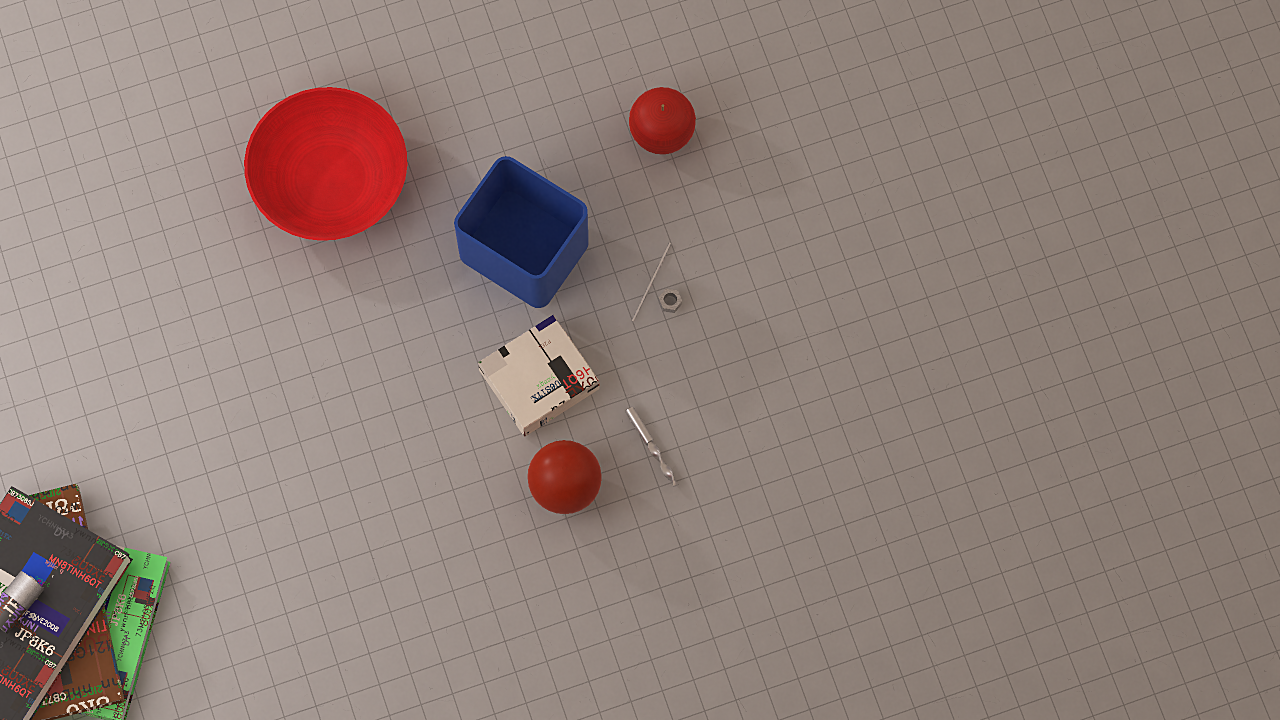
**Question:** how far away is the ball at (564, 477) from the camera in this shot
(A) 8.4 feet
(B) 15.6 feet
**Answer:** (A)

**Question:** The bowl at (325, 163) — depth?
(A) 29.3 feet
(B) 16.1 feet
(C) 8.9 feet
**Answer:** (C)

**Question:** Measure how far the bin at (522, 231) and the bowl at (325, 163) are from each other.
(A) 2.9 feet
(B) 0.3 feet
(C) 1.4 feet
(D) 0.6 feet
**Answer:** (D)

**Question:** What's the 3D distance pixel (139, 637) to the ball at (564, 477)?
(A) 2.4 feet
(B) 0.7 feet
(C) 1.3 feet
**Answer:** (C)

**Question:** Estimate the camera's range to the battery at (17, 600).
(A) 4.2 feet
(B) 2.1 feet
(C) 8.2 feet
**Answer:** (C)

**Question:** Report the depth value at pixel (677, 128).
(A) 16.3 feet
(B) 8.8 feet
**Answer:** (B)

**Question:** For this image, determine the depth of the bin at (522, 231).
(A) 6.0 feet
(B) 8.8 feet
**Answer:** (B)

